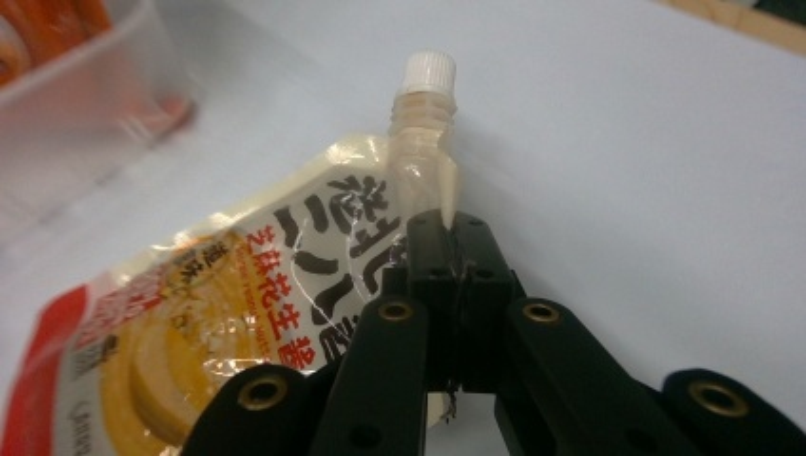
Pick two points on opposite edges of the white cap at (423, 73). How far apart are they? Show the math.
Physical size ≈ 1.4 cm
Edge pixels: (405, 72), (452, 75)
Size in the image = √((452 − 405)² + (75 − 72)²) = 47 px
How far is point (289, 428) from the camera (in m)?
0.051
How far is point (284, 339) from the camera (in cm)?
10.2
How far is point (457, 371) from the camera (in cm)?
7.8
